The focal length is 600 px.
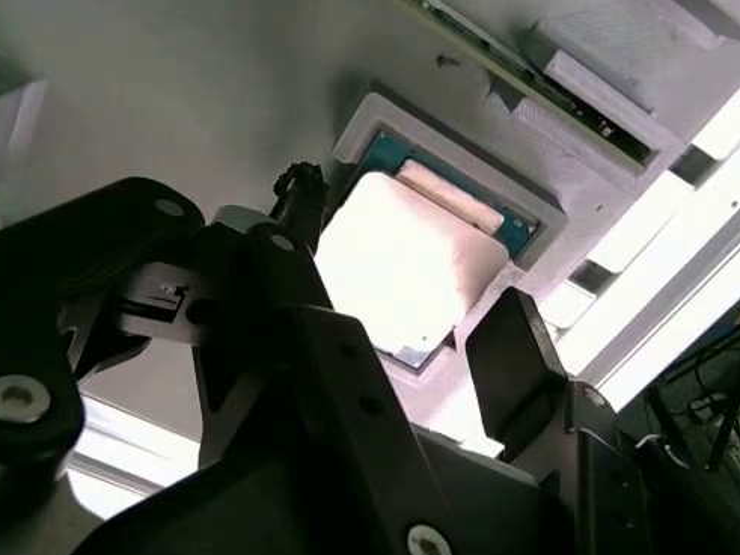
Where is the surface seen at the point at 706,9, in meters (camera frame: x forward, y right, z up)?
(0.118, 0.066, 0.052)

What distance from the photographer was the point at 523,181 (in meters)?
0.148

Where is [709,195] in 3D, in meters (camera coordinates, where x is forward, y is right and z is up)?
(0.161, 0.091, 0.022)

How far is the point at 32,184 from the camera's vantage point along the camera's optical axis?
15.8 cm

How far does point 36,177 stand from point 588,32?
0.466ft

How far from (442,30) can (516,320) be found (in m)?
0.068

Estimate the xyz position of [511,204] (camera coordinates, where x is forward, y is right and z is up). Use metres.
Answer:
(0.145, 0.034, 0.018)

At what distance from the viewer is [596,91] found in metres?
0.119

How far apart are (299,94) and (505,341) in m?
0.078

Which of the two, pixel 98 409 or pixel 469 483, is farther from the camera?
pixel 98 409

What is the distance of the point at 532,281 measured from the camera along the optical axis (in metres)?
0.169

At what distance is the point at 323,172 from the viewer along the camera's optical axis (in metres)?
0.154

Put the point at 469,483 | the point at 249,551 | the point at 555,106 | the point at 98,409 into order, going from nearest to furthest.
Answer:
1. the point at 249,551
2. the point at 469,483
3. the point at 555,106
4. the point at 98,409

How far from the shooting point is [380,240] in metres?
0.147

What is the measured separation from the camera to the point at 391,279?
0.499 feet

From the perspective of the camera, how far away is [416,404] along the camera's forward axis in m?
0.195

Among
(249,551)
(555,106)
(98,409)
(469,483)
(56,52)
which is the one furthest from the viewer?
(98,409)

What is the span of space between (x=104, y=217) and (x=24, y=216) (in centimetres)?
8.3

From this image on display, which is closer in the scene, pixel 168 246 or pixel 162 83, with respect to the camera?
pixel 168 246

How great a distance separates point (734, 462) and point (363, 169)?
1.139m

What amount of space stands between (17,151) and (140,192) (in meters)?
0.066

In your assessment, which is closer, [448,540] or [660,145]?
[448,540]

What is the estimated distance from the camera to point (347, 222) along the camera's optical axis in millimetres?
145
